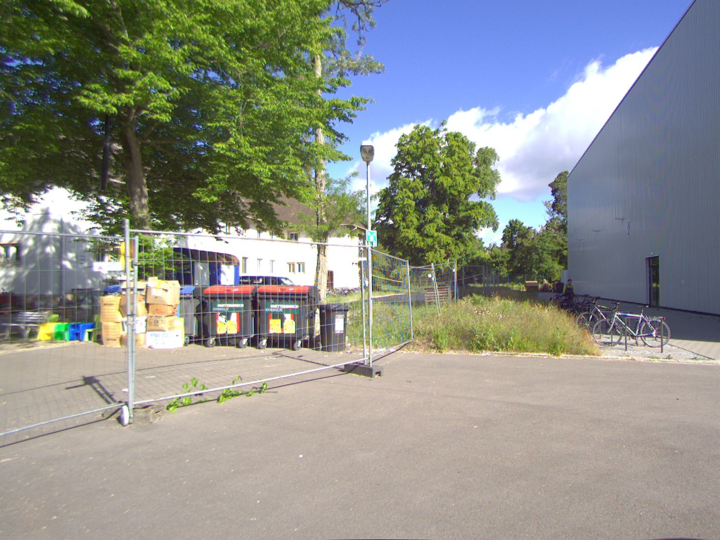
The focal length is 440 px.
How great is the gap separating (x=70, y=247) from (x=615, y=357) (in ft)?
91.1

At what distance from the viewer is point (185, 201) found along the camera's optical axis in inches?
603

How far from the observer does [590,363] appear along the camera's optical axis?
7.87 m

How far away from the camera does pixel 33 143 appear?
11650 millimetres

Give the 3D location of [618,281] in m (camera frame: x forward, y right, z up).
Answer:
(32.20, 19.37, -0.85)

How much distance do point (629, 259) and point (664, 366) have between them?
25.6 metres

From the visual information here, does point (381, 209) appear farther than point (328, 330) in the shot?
Yes

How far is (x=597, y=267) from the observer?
38.4m

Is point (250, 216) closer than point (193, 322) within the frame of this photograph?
No

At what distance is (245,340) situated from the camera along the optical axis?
11.1 meters

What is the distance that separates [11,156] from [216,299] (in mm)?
5037

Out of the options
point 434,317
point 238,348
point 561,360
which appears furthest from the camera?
point 434,317

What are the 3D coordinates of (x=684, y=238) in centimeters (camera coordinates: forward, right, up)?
(2118, 1609, 149)

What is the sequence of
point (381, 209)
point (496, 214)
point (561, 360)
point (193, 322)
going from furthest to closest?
point (496, 214), point (381, 209), point (193, 322), point (561, 360)

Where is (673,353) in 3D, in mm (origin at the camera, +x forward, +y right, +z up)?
(8913, 6545, -1669)

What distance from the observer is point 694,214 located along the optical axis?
65.9 ft

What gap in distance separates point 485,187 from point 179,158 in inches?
2036

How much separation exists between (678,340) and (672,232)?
48.8ft

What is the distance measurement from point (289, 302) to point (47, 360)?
4585mm

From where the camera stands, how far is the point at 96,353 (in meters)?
9.11

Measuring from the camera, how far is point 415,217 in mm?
46813

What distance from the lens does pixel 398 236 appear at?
47.5 meters

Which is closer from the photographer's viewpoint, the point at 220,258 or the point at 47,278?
the point at 220,258
